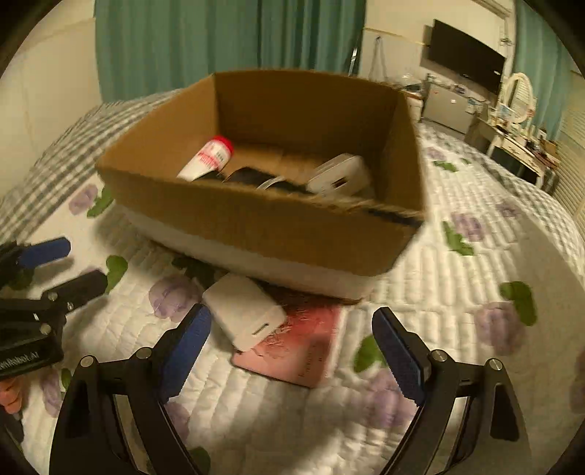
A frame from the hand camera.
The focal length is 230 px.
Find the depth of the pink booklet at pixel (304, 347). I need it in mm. Approximately 144 mm
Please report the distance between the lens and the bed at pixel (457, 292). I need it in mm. Approximately 144 mm
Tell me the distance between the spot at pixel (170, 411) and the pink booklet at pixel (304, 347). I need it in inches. Approximately 4.3 in
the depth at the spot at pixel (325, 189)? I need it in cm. Approximately 18.2 cm
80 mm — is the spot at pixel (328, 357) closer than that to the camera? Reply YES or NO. NO
